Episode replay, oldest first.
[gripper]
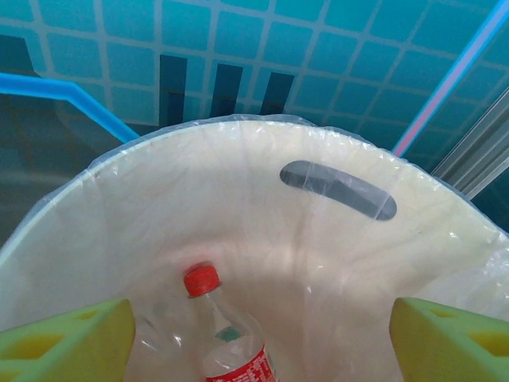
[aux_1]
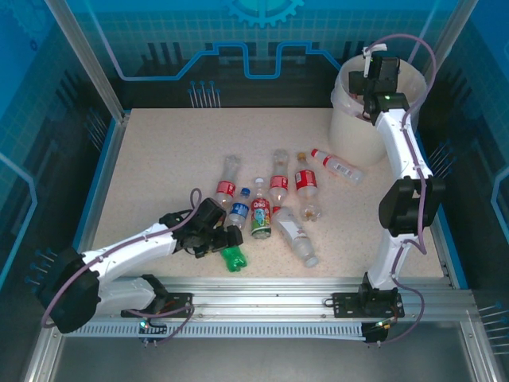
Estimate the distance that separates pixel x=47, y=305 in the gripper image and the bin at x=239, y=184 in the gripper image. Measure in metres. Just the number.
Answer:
0.130
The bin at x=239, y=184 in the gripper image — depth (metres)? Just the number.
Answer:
0.225
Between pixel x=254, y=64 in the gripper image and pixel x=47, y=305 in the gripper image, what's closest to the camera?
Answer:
pixel x=47, y=305 in the gripper image
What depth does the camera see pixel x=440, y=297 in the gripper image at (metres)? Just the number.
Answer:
0.204
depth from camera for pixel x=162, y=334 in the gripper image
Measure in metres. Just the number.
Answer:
0.248
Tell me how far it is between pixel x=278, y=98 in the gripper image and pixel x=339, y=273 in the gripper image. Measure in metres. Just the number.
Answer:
0.157
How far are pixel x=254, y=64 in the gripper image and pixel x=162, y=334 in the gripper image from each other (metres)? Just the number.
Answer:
0.222
